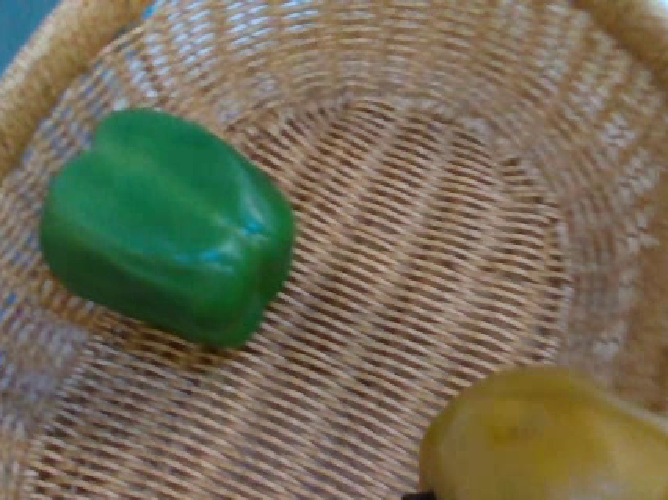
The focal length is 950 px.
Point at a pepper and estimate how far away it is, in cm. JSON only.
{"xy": [165, 228], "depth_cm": 31.8}
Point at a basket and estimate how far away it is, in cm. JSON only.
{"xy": [510, 176], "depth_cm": 40.0}
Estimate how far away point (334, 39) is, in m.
0.413
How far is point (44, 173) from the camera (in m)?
0.358
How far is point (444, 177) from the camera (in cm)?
40.0
